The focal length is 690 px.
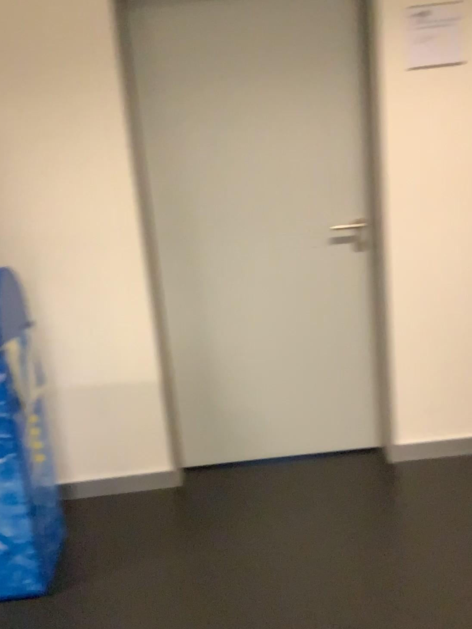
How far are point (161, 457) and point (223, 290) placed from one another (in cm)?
76

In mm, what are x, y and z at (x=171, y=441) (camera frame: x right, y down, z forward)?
(-274, 540, 2925)

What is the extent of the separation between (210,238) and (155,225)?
0.23 meters

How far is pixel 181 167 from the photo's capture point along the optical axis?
275 cm

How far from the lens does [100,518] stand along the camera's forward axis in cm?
272

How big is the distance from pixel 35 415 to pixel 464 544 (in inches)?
59.9

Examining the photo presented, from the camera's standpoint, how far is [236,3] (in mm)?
2606

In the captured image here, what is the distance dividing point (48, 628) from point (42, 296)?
1.22m

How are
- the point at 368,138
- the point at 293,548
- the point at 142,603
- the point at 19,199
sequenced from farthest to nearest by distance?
the point at 368,138
the point at 19,199
the point at 293,548
the point at 142,603

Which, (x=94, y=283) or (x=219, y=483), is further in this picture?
(x=219, y=483)

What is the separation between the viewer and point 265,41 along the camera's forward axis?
2.65m

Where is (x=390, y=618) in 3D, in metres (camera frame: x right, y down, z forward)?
(0.45, 0.90, 2.05)

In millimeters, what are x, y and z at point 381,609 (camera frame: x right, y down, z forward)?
(435, 887, 2097)

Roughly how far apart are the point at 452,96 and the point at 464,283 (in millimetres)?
722

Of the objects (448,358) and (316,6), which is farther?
(448,358)

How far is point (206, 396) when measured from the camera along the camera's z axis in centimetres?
301

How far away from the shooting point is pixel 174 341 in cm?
294

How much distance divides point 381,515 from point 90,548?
1081 mm

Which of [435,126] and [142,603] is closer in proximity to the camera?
[142,603]

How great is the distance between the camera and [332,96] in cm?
272

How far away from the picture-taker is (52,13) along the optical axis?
8.03 feet

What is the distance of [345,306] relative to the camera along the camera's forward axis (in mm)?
2944

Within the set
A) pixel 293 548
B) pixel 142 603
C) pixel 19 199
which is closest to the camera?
pixel 142 603
